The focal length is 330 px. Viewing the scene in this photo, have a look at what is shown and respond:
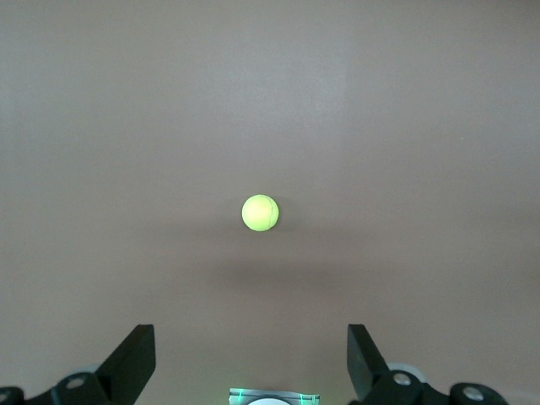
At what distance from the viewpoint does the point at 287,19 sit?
571 millimetres

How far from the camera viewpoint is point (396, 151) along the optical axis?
0.606m

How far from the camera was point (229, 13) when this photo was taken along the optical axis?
571 mm

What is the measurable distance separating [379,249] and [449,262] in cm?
14.2

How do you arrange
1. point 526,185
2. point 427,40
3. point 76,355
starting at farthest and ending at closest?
1. point 76,355
2. point 526,185
3. point 427,40

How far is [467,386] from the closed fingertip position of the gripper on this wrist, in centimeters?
9.6

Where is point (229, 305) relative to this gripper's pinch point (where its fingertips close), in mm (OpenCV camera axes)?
(-77, 141, 501)

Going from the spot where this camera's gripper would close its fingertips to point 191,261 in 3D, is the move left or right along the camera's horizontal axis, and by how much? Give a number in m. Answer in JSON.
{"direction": "left", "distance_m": 0.150}

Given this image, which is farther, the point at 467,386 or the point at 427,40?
the point at 427,40

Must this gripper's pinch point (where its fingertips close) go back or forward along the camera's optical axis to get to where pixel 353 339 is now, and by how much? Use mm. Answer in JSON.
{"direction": "back", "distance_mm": 19}

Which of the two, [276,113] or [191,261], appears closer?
[276,113]

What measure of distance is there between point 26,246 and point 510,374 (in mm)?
1029

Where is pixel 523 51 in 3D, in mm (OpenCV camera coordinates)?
(441, -273, 571)

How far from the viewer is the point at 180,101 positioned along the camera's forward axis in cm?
59.9

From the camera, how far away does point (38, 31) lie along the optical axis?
583 mm

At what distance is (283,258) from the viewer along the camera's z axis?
64.6 centimetres

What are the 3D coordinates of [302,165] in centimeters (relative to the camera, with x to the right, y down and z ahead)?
(5.6, -7.6, 61.4)

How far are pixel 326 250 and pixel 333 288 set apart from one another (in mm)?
82

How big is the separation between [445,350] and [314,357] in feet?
0.894

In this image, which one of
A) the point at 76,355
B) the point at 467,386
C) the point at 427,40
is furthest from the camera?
the point at 76,355

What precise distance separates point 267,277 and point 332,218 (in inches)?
6.81

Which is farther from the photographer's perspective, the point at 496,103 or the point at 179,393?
the point at 179,393

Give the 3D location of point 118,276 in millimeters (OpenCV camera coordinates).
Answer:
(-312, 142, 660)

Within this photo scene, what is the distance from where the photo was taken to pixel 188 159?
617mm

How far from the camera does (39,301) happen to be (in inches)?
26.51

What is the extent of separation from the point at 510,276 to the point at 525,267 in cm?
3.3

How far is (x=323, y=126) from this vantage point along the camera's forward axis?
1.972ft
